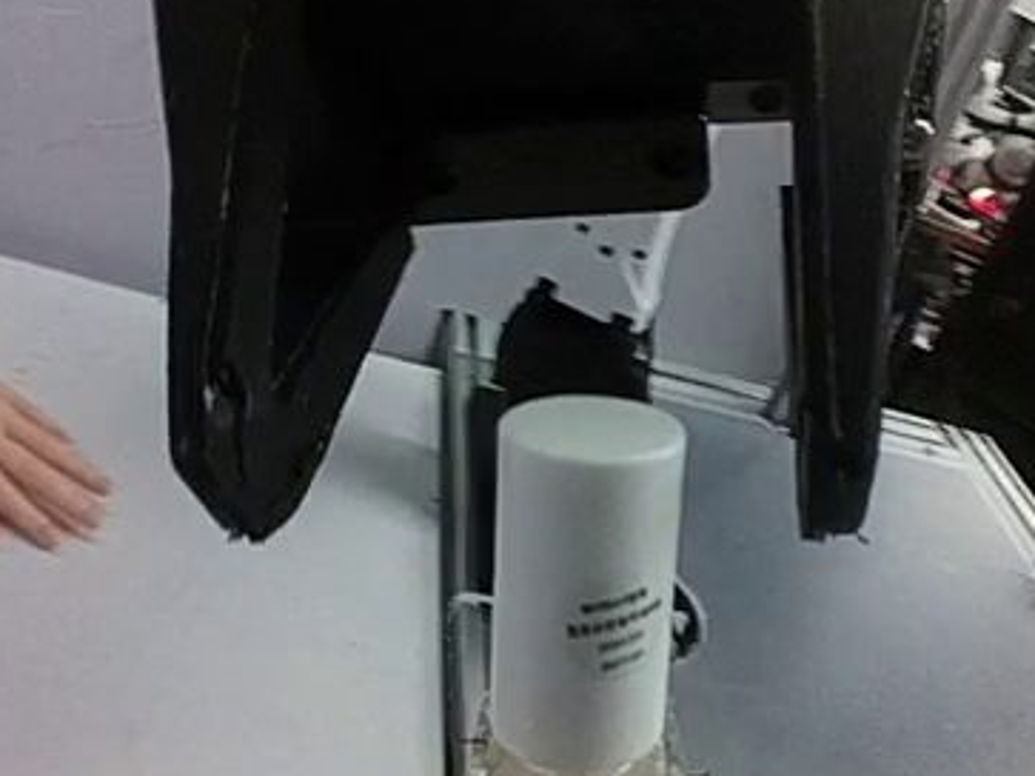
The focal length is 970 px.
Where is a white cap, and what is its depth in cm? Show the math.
Pixel: (591, 466)
Edges: (498, 582), (671, 587)
Size in pixels = √((671 - 498)² + (587 - 582)²) = 173 px
Actual size ≈ 1.4 cm
Distance from the camera = focal length × actual size / size in pixels = 970 × 1.4 / 173 = 7.8 cm
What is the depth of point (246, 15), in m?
0.102
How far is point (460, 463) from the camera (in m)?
0.641
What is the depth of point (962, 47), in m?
0.700
